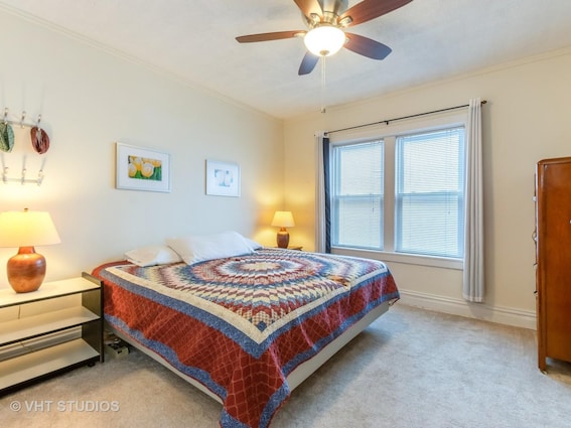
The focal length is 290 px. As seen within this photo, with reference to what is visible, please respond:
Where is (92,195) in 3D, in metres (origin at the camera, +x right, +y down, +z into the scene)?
(-1.72, -0.16, 2.65)

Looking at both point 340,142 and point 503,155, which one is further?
point 340,142

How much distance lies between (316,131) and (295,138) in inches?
16.9

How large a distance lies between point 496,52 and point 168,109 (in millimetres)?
3288

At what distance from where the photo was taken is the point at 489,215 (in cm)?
288

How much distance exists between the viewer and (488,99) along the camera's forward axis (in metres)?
2.87

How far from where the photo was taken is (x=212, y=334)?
150cm

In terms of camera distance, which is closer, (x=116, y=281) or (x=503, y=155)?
(x=116, y=281)

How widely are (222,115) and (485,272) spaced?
3.54m

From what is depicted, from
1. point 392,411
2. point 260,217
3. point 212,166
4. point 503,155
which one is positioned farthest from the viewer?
point 260,217

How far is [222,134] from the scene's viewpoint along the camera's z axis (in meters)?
3.73

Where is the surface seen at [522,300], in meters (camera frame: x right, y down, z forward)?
(2.33, 0.85, 2.73)

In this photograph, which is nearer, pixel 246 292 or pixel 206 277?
pixel 246 292

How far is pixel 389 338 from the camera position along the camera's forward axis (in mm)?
2523

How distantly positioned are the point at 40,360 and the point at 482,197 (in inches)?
157

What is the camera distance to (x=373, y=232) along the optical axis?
12.5 feet

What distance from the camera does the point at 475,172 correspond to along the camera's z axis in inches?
113

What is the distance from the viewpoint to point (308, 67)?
235 cm

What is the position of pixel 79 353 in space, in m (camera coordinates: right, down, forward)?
(-1.51, 1.02, 2.18)

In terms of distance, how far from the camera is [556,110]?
2541mm

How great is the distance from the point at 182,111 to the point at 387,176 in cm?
257

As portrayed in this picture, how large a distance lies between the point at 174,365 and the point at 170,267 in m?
0.99

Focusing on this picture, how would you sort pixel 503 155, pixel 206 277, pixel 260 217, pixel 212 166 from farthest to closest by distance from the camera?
pixel 260 217, pixel 212 166, pixel 503 155, pixel 206 277
